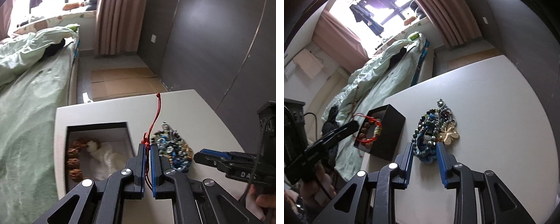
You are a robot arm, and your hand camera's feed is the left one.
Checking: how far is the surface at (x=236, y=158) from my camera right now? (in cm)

15.0 centimeters

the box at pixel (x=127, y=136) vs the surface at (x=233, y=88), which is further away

the surface at (x=233, y=88)

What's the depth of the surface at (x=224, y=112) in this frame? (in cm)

61.6 centimeters

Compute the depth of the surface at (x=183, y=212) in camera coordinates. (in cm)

4.6 centimeters

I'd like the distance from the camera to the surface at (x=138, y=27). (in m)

1.354 meters

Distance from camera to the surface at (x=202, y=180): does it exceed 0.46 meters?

no

